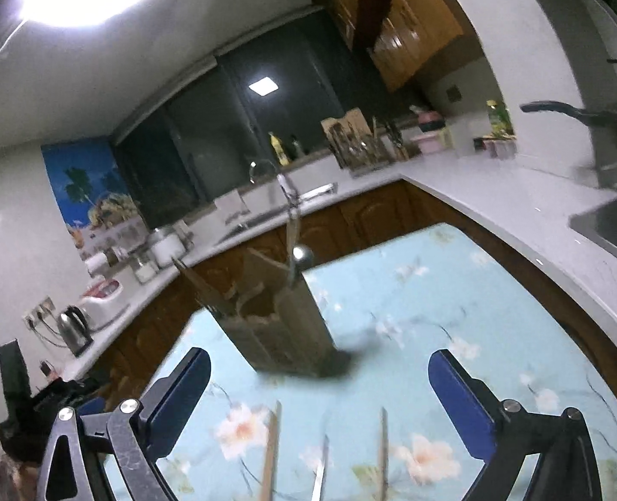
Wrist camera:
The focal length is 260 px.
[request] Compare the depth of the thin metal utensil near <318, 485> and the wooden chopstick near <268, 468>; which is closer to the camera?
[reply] the thin metal utensil
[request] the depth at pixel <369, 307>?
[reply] around 44.5cm
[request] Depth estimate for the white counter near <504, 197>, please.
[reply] around 47.0cm
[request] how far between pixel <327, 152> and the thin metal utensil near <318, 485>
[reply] around 181.9cm
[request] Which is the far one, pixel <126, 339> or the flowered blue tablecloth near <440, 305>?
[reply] pixel <126, 339>
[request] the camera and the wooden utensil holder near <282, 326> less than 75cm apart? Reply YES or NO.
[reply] YES
